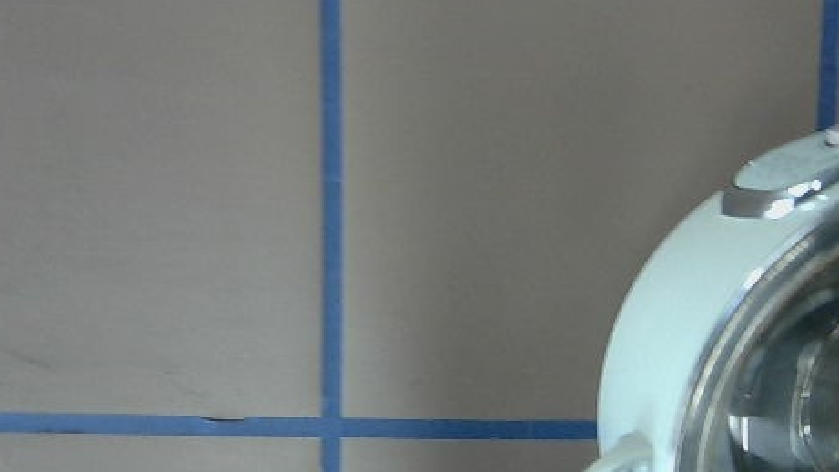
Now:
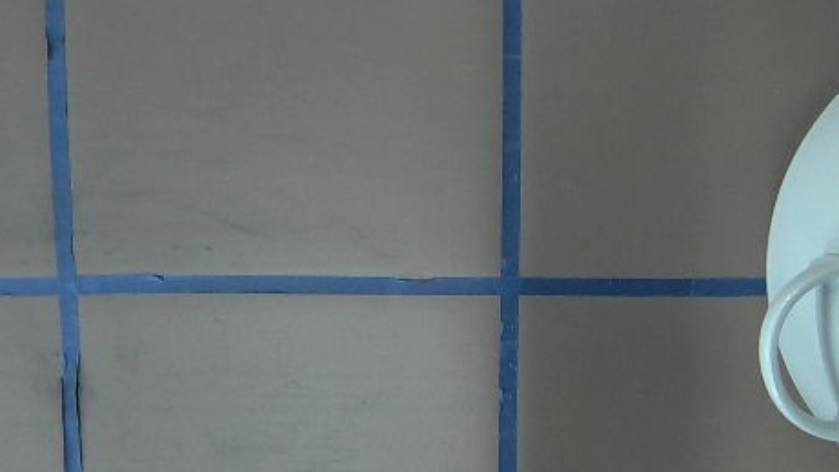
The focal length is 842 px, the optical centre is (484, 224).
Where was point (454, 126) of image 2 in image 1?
[269, 253]
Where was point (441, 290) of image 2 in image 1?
[255, 431]
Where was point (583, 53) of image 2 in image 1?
[410, 177]
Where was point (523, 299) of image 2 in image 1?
[345, 442]
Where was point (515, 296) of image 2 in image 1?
[337, 438]
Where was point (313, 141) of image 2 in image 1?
[114, 267]
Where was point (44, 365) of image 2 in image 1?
out of view
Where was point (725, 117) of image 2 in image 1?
[562, 247]
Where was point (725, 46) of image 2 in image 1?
[562, 172]
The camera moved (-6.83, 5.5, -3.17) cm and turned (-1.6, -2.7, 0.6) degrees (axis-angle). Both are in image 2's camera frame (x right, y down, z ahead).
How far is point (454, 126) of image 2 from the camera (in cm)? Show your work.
In image 1: (269, 253)
Lens distortion: small
Without the rotation = (269, 253) rotated by (1.6, 2.7, -0.6) degrees = (311, 231)
Disparity in x = 311 − 454 = -143 px
Pixels from centre = 311 − 484 = -173 px
Depth = (focal length × move right − pixels from centre × move ahead) / disparity = (842 × (-6.83) − (-173) × (-3.17)) / (-143) = (-5750.86 − 548.41) / (-143) = -6299.27 / (-143) = 44.1 cm
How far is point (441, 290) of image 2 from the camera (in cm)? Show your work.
In image 1: (255, 431)
Lens distortion: small
Without the rotation = (255, 431) rotated by (1.6, 2.7, -0.6) degrees = (300, 406)
Disparity in x = 300 − 441 = -141 px
Pixels from centre = 300 − 484 = -184 px
Depth = (focal length × move right − pixels from centre × move ahead) / disparity = (842 × (-6.83) − (-184) × (-3.17)) / (-141) = (-5750.86 − 583.28) / (-141) = -6334.14 / (-141) = 44.9 cm
